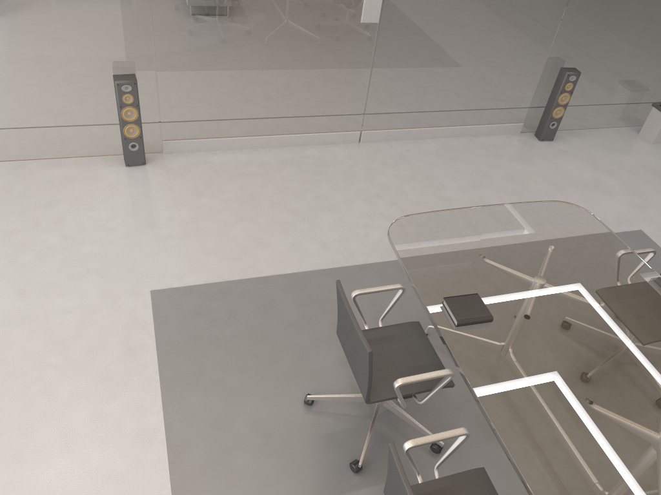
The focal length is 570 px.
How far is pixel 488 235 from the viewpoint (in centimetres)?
310

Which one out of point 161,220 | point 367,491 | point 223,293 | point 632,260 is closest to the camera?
point 367,491

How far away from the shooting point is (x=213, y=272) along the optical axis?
367 cm

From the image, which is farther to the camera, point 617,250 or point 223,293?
point 223,293

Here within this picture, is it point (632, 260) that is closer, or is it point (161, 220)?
point (632, 260)

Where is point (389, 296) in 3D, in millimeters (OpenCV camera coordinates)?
(381, 314, 3690)

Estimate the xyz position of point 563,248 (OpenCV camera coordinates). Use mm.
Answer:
(1257, 5, 3092)

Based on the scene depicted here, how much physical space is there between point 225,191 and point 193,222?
0.44 metres

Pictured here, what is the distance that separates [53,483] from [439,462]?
1.69 metres

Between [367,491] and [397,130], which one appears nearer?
[367,491]

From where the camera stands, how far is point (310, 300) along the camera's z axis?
3.58 m

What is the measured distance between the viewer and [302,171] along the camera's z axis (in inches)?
185

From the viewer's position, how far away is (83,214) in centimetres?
396

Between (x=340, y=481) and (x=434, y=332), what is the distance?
1.15 m

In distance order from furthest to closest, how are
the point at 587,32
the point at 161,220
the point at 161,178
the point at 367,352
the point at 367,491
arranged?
the point at 587,32 → the point at 161,178 → the point at 161,220 → the point at 367,491 → the point at 367,352

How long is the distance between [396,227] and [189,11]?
89.0 inches

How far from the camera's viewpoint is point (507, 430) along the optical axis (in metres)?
2.17

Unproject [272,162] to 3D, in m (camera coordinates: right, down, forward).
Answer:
(-0.48, -0.70, 4.75)

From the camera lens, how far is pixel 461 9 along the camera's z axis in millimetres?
4621

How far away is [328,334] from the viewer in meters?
3.38

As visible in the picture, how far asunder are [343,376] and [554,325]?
1.15 m

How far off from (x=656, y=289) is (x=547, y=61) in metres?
3.02

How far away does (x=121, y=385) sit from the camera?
2960 mm
